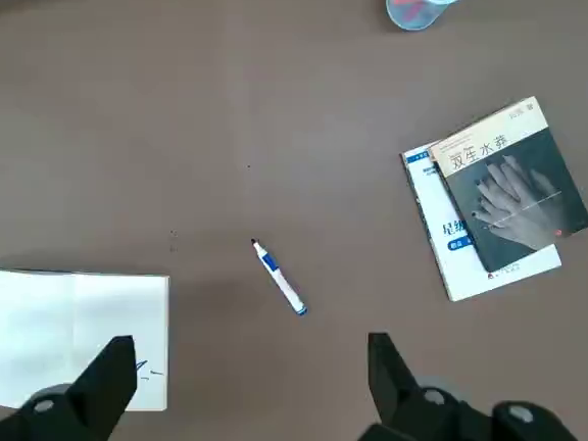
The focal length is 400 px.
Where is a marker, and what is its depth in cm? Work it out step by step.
Pixel: (270, 262)
Opposite edges: (253, 239), (303, 314)
Apparent span = sqrt((303 - 253)^2 + (314 - 239)^2) = 90 px
True span: about 13.6 cm
Depth = focal length * true span / apparent span = 400 * 13.6 / 90 = 60.4 cm
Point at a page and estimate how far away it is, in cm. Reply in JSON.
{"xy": [25, 307], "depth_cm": 60.0}
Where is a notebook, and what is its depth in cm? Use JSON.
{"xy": [47, 323], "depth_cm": 59.9}
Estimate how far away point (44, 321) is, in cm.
59.9
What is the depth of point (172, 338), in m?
0.61
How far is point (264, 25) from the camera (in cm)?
59.7
